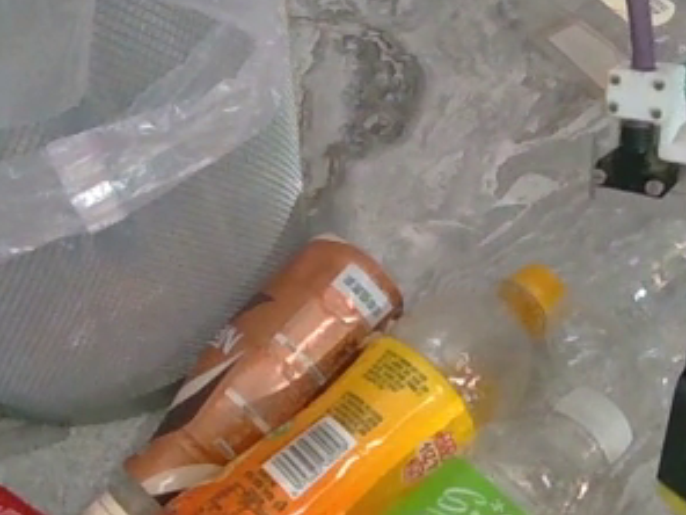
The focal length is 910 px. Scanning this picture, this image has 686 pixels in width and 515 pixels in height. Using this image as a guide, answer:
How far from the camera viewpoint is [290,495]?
1.125 ft

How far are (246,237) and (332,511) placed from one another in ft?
0.397

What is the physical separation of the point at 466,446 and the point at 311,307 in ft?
0.285

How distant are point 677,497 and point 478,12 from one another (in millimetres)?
402

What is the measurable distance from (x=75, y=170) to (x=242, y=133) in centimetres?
5.9

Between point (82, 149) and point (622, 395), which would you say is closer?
point (82, 149)

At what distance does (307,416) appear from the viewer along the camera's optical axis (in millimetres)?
370

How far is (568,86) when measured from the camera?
546 mm

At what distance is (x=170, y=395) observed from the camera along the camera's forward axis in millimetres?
434

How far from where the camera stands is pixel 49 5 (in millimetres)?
216

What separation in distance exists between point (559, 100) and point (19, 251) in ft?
1.134

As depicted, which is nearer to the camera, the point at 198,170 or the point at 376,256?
the point at 198,170

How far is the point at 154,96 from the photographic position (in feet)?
0.955

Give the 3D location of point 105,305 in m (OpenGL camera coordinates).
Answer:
(-0.093, -0.018, -0.363)

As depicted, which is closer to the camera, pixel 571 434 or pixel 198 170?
pixel 198 170

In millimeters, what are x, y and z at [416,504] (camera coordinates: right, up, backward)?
(27, -92, -343)

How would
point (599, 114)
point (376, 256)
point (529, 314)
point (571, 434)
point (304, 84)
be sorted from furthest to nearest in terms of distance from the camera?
point (304, 84) > point (599, 114) > point (376, 256) > point (529, 314) > point (571, 434)

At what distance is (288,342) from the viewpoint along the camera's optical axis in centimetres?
38.7

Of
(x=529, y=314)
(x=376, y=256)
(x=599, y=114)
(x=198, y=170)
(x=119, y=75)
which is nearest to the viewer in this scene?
(x=119, y=75)

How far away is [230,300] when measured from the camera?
0.410 metres

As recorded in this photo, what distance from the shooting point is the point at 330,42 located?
1.940ft

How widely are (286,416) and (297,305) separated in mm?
47

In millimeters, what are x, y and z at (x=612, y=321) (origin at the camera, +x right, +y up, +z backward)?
(133, -31, -444)
